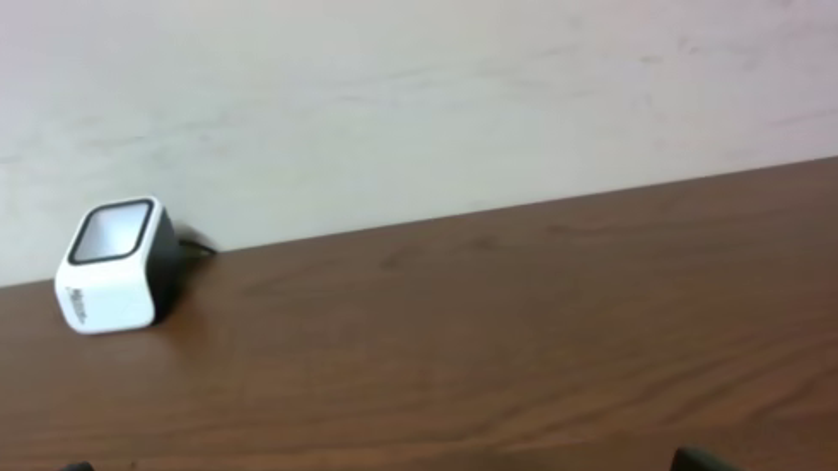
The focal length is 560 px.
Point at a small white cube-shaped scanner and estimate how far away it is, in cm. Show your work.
Location: (116, 279)
Endpoints: (54, 278), (182, 255)
Span in the image = √((182 − 54)² + (278 − 255)²) = 130 px
True span ≈ 11.9 cm
Distance from the camera = focal length × true span / span in the image = 560 × 11.9 / 130 = 51.3 cm
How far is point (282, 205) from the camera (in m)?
0.596
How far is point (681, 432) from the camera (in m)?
0.301
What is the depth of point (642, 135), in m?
0.561
